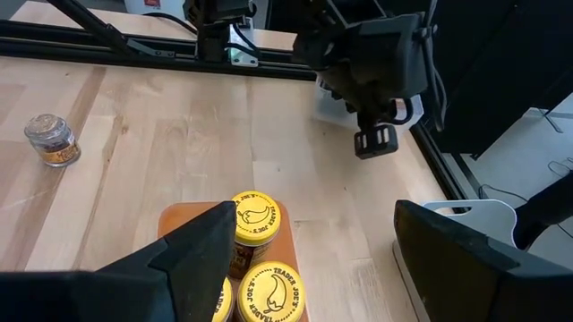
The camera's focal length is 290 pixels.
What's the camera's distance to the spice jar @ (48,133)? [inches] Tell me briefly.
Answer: The range from the camera to the spice jar @ (48,133) is 12.8 in.
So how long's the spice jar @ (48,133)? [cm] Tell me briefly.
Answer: In real life, the spice jar @ (48,133) is about 6.2 cm long.
